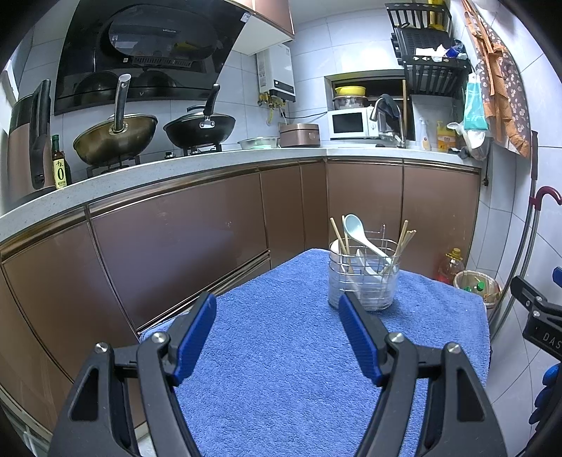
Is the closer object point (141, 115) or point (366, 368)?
point (366, 368)

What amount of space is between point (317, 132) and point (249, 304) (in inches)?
56.70

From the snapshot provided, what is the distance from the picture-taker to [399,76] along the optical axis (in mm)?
1188

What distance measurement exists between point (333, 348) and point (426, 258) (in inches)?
39.81

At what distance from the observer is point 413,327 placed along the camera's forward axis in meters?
0.342

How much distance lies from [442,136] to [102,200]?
1787mm

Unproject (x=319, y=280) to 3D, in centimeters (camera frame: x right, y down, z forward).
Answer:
(10.7, 11.3, 55.0)

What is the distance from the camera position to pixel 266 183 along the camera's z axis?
30.86 inches

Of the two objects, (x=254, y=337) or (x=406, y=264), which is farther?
(x=406, y=264)

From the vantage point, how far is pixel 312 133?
1.470 meters

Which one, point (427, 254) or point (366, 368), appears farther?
point (427, 254)

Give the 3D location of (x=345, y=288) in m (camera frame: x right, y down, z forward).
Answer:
(0.135, 0.105, 0.410)

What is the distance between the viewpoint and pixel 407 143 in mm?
1295

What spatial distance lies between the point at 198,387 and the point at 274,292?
0.298m

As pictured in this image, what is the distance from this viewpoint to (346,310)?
0.342 ft

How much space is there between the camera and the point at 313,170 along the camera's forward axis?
3.555 ft

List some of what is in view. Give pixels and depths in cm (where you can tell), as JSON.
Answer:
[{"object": "wire utensil holder", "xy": [364, 277]}, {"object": "blue towel", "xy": [281, 351], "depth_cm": 34.4}, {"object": "pale blue spoon", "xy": [358, 234], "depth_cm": 40.4}]

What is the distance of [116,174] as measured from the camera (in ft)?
1.143
